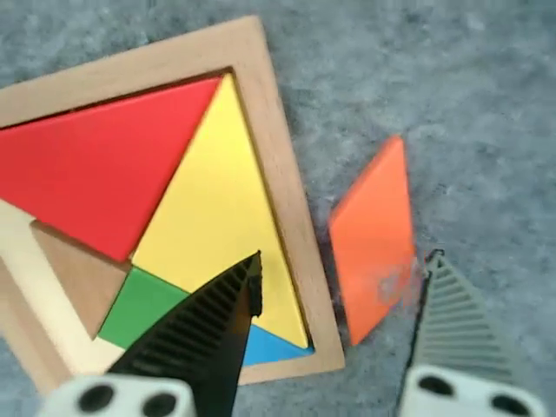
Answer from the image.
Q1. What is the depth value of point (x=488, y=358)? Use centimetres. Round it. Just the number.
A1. 8

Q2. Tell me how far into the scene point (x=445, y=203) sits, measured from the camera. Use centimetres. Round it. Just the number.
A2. 12

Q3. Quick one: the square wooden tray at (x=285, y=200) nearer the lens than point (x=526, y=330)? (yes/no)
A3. yes

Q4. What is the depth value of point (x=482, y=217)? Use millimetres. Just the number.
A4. 126

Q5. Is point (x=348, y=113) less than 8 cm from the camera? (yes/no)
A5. no

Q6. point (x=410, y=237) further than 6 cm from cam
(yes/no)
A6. yes

